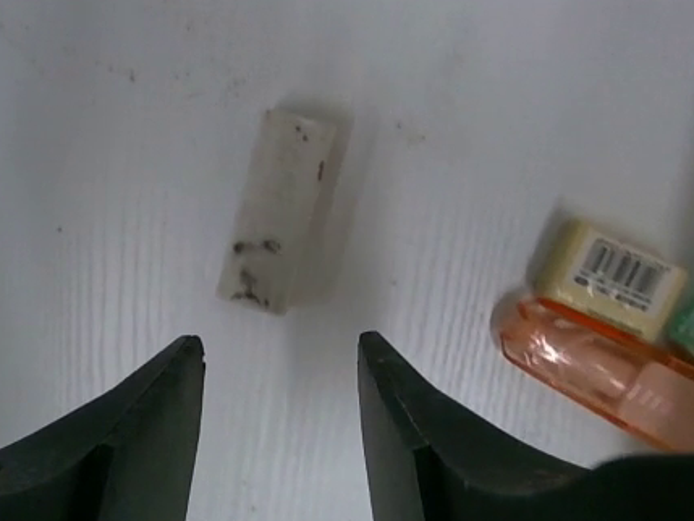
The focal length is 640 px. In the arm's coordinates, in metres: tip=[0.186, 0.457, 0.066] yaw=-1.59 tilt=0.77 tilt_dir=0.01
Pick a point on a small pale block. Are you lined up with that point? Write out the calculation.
Small pale block: pixel (293, 146)
Spot straight below the gripper: (289, 318)
Error right in the picture ≈ 0.002 m
Error up in the picture ≈ 0.049 m
Picture right, in the arm's axes = (cos(yaw), sin(yaw)) = (cos(-1.59), sin(-1.59)) = (-0.019, -1.000)
Picture up, in the arm's axes = (-sin(yaw), cos(yaw)) = (1.000, -0.019)
Move = error right × picture right + error up × picture up = 0.002 × (-0.019, -1.000) + 0.049 × (1.000, -0.019) = (0.049, -0.003) m
New position = tip + move = (0.186, 0.457) + (0.049, -0.003) = (0.235, 0.454) m
Distance to move = √(0.049² + (-0.003)²) = 0.049 m
Lined up (within 0.02 m)? 0.049 ≥ 0.02, so no
